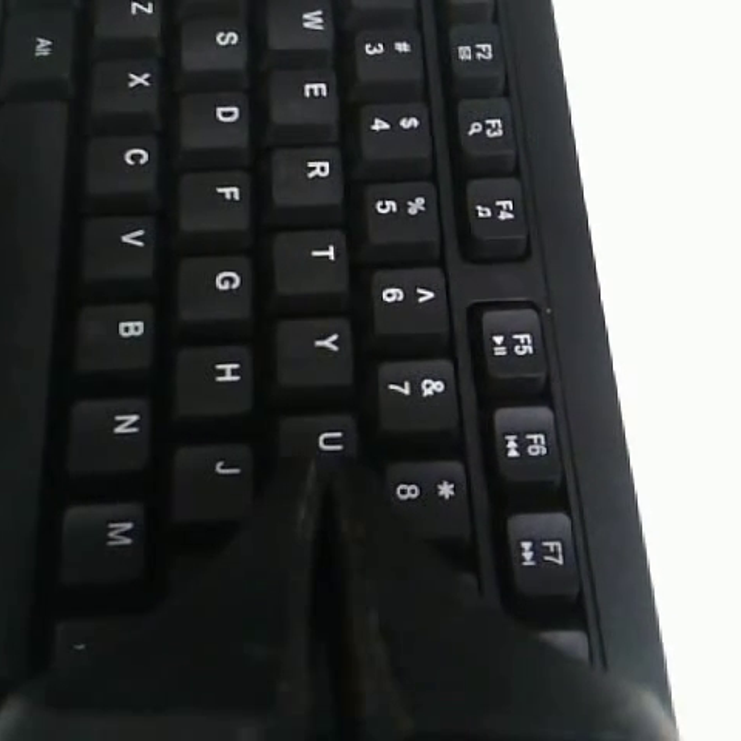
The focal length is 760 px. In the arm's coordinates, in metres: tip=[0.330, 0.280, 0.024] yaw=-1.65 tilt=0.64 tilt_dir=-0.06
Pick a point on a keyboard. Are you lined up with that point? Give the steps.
Keyboard: pixel (218, 240)
Going straight down, the gripper lands at: (323, 553)
Gap right in the picture ≈ -0.022 m
Gap up in the picture ≈ 0.061 m
Picture right, in the arm's axes = (cos(yaw), sin(yaw)) = (cos(-1.65), sin(-1.65)) = (-0.079, -0.997)
Picture up, in the arm's axes = (-sin(yaw), cos(yaw)) = (0.997, -0.079)
Move = gap right * picture right + gap up * picture up = -0.022 * (-0.079, -0.997) + 0.061 * (0.997, -0.079) = (0.063, 0.017) m
New position = tip + move = (0.330, 0.280) + (0.063, 0.017) = (0.393, 0.297) m
Length of the move = sqrt(0.063^2 + 0.017^2) = 0.065 m
Lined up (within 0.02 m)? 0.065 >= 0.02, so no
